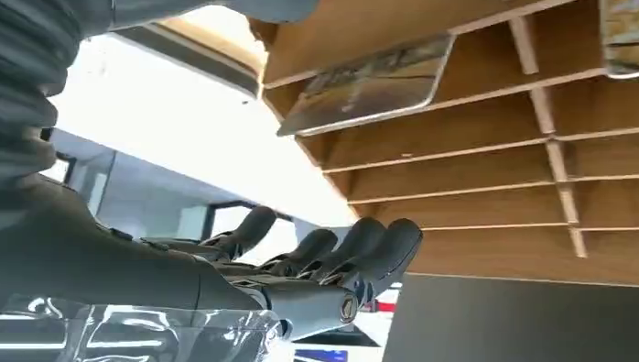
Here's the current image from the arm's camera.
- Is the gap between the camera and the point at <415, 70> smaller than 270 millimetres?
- Yes.
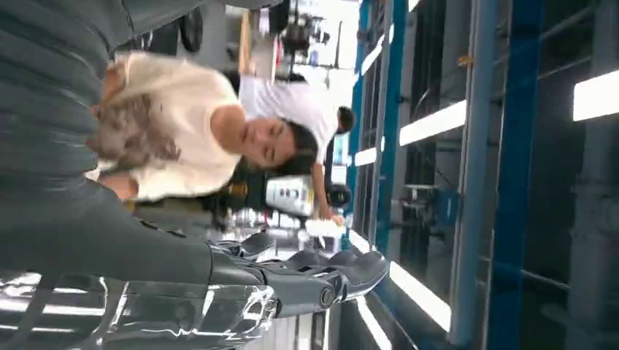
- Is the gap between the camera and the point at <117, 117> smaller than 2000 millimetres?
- Yes.
